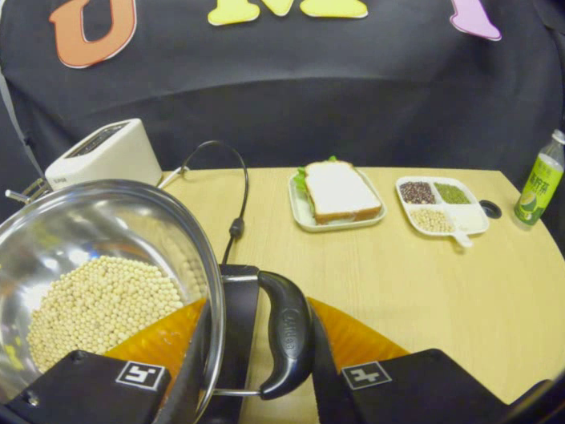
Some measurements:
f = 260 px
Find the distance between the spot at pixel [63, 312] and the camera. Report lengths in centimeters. Around 14.7 cm
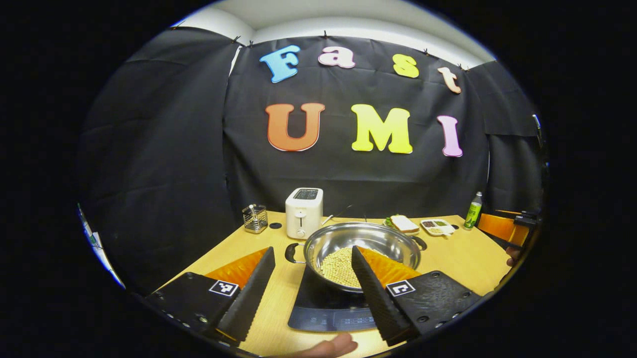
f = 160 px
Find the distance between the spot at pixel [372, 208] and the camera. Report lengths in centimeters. Around 81.4 cm
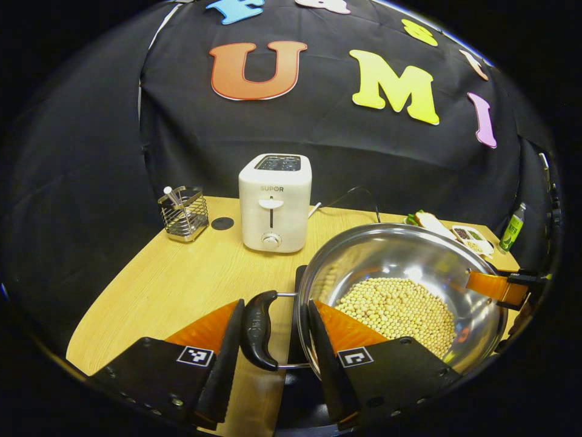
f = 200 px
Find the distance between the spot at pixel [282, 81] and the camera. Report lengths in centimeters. Around 42.8 cm
